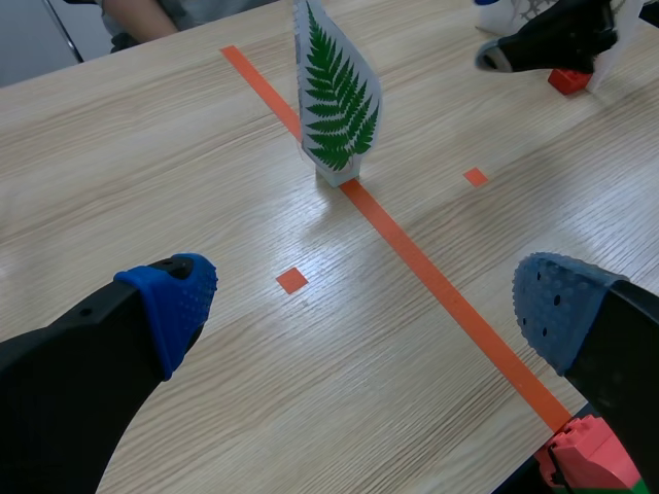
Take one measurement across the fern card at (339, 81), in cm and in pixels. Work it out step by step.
Physical size ≈ 13.9 cm
Edges: (336, 24), (345, 181)
Size in pixels = sqrt((345 - 336)^2 + (181 - 24)^2) = 157 px
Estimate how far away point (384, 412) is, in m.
0.294
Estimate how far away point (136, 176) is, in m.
0.400
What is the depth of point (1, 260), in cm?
34.7
